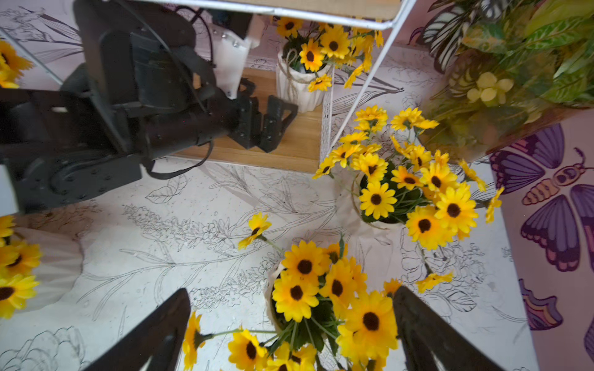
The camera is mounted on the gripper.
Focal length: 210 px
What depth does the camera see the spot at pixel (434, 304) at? 310 millimeters
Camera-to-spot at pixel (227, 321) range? 283 millimeters
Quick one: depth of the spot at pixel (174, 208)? 327 millimeters
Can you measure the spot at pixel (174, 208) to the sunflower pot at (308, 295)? 252 millimeters
